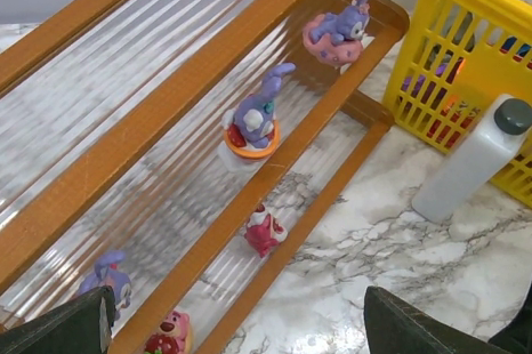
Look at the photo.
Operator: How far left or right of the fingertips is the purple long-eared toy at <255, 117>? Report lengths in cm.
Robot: right: 0.5 cm
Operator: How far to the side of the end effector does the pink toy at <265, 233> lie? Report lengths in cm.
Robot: right: 1.6 cm
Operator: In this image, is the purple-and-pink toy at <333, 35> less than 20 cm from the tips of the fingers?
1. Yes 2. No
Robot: 2.
